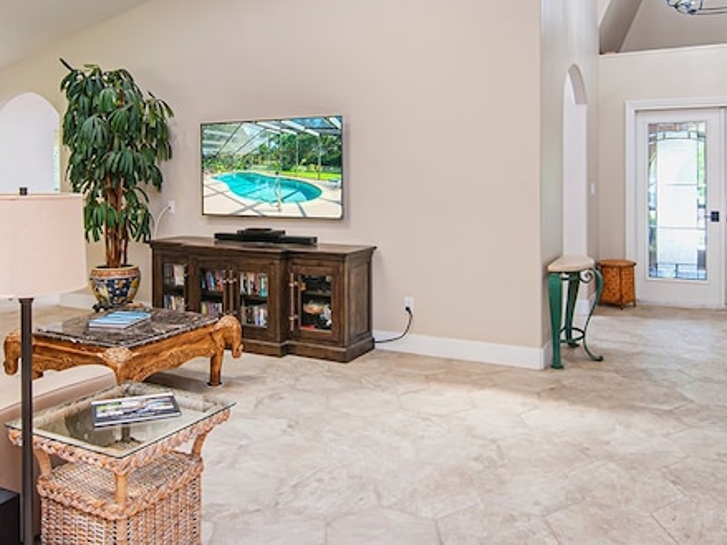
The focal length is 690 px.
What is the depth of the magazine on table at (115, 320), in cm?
407.0
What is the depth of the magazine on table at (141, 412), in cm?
231.6
